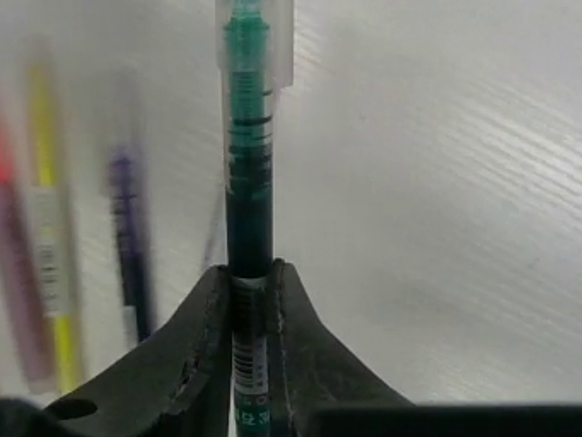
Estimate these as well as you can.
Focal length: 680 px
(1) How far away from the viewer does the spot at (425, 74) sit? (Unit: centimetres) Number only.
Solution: 22.9
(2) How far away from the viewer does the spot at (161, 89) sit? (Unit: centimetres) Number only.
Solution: 23.8
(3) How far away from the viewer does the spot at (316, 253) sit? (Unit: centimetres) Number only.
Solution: 24.0
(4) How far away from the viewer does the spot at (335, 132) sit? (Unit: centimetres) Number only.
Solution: 23.4
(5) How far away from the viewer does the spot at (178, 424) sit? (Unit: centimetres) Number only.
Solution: 6.6
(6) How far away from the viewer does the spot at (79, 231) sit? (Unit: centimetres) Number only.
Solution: 24.7
